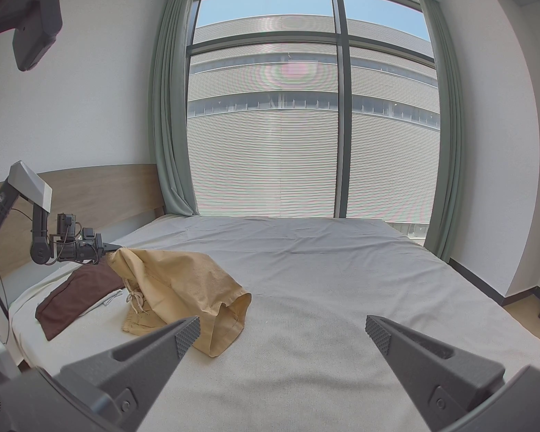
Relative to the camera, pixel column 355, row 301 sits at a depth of 0.46 m.
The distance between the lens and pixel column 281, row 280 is 0.60 m.
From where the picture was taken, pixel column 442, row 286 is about 0.45 m away.
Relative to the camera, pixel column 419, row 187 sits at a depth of 1.29 m.
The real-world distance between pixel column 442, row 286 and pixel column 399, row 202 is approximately 1.11 m.
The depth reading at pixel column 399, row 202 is 1.35 m.
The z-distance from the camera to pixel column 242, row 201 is 1.59 m.
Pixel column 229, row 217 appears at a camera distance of 1.47 m.
